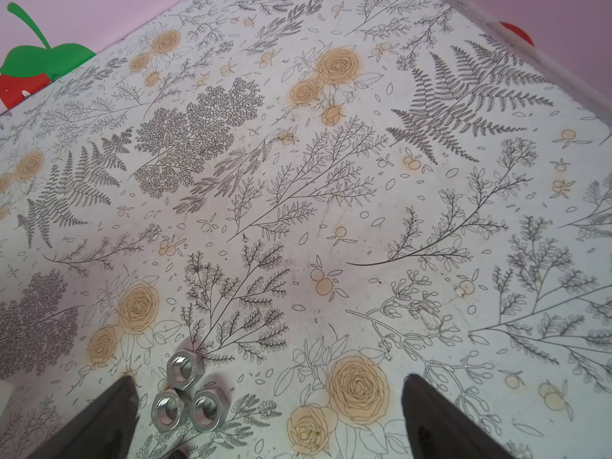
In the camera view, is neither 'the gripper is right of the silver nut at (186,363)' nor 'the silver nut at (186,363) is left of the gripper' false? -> yes
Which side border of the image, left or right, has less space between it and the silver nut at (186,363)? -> left
